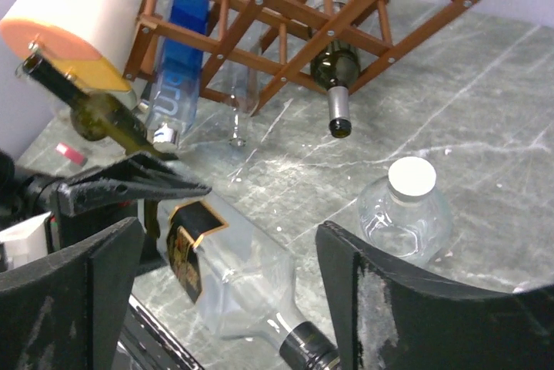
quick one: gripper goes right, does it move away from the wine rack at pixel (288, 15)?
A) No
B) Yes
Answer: A) No
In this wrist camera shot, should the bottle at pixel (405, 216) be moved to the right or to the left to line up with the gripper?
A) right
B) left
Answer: B) left
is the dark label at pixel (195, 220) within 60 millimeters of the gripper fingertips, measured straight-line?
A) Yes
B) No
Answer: B) No
